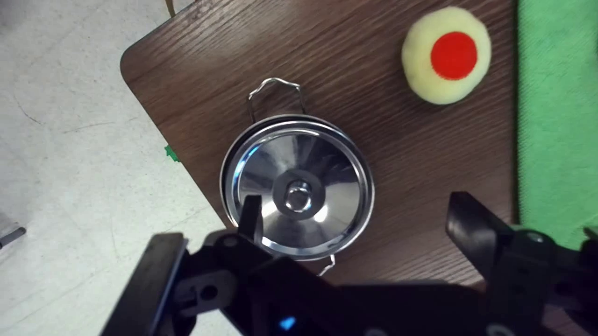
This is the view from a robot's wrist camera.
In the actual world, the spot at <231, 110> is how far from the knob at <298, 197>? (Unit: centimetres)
Roughly 8.1 centimeters.
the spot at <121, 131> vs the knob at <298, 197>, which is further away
The spot at <121, 131>.
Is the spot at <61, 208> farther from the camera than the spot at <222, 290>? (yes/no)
Yes.
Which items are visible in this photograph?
A lidded metal pot, a pale rounded object with a red circle, a green cloth-like material, and parts of a black gripper are visible.
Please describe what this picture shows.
The picture shows a top-down view of a shiny lidded pot and a pale rounded object bearing a red circle on a dark wooden surface, with a green material to the right and black gripper fingers at the bottom.
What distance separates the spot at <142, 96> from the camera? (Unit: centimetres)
Roughly 24.6 centimeters.
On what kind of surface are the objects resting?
They are resting on a dark brown surface with a wood-grain appearance.
